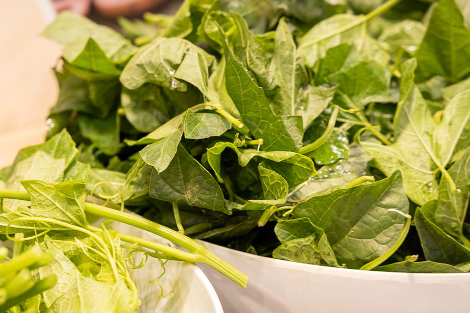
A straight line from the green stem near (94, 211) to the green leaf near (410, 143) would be 0.225 meters long.
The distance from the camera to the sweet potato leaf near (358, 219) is 0.386 meters.
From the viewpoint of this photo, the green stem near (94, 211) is 0.388 meters away.
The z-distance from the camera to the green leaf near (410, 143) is 0.442 meters.
